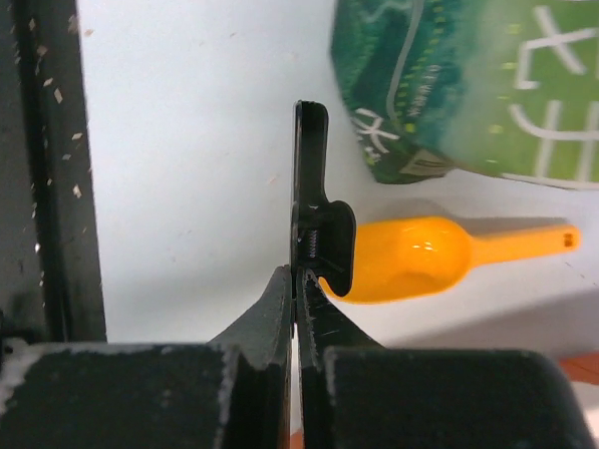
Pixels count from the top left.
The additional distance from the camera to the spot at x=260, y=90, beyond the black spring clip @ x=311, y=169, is 15.3 cm.
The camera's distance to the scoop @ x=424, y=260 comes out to 31.1 cm.
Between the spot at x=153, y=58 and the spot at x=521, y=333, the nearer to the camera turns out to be the spot at x=153, y=58.
